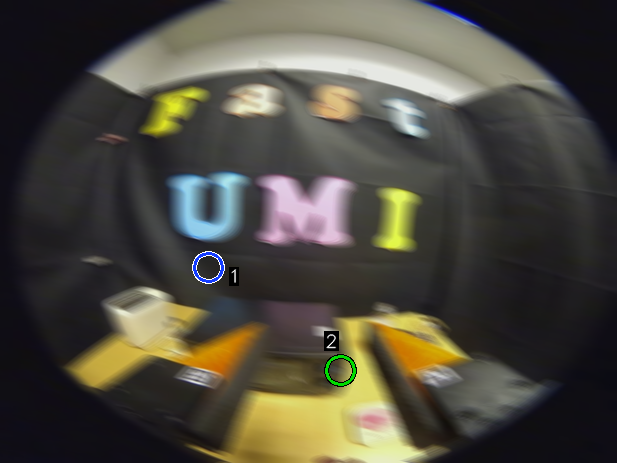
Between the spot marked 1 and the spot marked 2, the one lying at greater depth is the spot marked 1.
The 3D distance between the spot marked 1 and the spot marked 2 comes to 737 mm.
